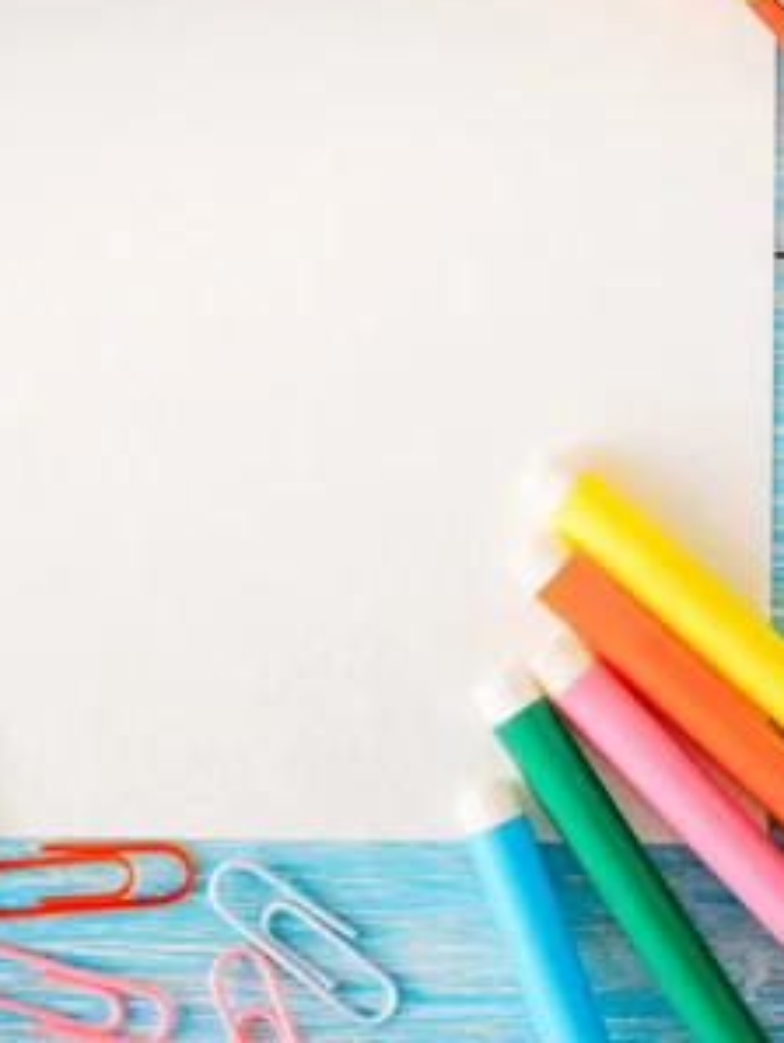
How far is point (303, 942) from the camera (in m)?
0.346
